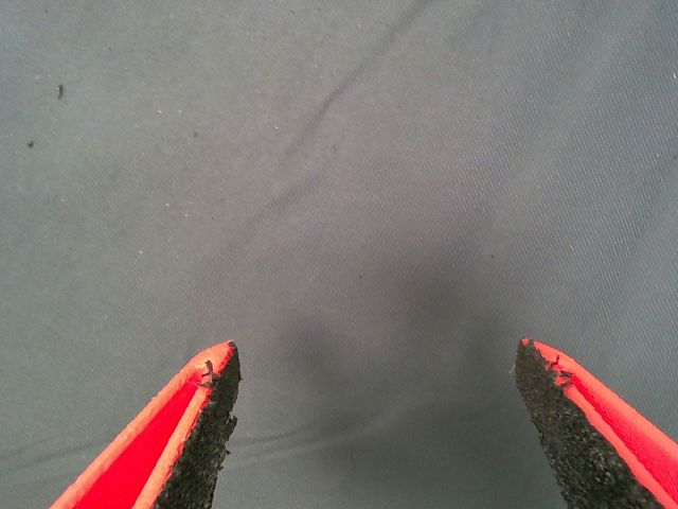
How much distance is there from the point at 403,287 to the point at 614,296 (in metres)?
0.081

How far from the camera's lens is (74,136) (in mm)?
148

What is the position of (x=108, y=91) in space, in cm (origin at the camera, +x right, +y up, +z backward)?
(-8.4, 6.1, -14.6)

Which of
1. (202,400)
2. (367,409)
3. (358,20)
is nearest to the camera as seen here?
(202,400)

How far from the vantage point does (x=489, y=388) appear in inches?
6.28

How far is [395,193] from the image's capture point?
0.150m

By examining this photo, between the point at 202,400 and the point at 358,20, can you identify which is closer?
the point at 202,400

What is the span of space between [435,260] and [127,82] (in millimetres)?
129

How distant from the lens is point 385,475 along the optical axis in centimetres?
16.6

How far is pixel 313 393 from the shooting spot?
162 millimetres

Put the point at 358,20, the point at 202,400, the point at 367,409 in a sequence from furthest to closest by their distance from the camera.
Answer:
1. the point at 367,409
2. the point at 358,20
3. the point at 202,400

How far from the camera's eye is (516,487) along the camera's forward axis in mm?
166

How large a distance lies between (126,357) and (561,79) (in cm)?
19.4

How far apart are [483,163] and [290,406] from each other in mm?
119

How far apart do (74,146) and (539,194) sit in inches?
6.76

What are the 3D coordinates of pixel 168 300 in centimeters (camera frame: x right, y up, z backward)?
(-6.7, -1.5, -15.7)

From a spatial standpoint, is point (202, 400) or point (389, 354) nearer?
point (202, 400)

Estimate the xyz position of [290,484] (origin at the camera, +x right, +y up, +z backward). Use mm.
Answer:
(-21, -92, -168)

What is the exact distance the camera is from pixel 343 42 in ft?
0.468

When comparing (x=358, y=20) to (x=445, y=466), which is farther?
(x=445, y=466)

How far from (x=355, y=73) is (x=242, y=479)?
0.165m

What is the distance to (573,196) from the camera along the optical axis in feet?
0.487

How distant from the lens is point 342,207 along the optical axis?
151 millimetres
